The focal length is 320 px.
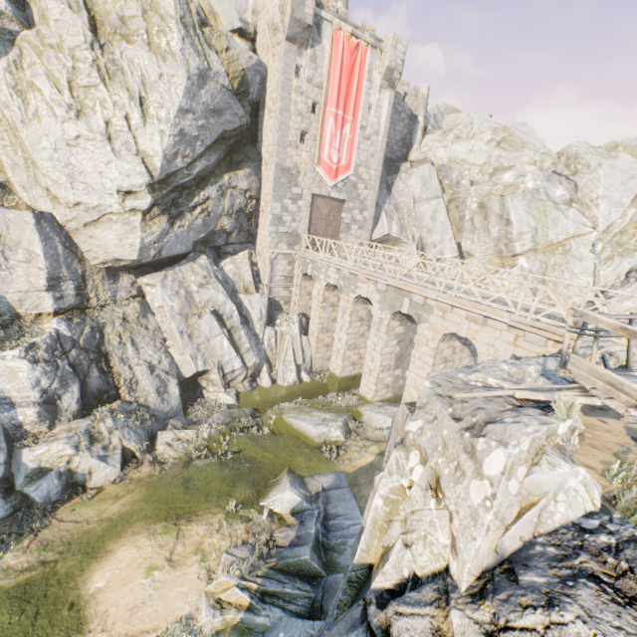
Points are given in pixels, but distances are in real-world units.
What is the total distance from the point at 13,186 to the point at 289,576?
21063mm

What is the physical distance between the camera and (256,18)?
67.9 feet

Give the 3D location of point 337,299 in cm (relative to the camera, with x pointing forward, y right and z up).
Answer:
(2188, 133, 133)

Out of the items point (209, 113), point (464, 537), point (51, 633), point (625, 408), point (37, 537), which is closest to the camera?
point (464, 537)

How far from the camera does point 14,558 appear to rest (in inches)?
381

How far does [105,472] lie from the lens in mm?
12344

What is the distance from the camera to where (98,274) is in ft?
55.1

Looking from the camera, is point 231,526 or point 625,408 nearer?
point 625,408

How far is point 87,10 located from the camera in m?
15.4

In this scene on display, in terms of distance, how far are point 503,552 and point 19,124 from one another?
22745 millimetres

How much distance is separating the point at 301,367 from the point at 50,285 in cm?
1424

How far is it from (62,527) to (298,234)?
19.0 meters

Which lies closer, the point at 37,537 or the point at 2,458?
the point at 37,537

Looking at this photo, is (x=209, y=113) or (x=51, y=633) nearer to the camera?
(x=51, y=633)

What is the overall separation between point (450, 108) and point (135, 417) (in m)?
41.7

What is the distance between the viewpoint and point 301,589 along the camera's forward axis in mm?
8328

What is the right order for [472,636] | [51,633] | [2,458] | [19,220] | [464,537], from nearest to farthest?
[472,636] → [464,537] → [51,633] → [2,458] → [19,220]

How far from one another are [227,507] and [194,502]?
1364mm

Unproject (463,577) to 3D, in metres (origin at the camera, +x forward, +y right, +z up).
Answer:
(2.79, 1.27, -2.28)

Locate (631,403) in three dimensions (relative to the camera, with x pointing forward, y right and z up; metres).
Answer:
(4.08, 4.01, -1.09)

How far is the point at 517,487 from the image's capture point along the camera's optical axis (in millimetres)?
3125

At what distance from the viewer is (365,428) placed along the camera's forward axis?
51.3ft

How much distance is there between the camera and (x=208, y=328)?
728 inches
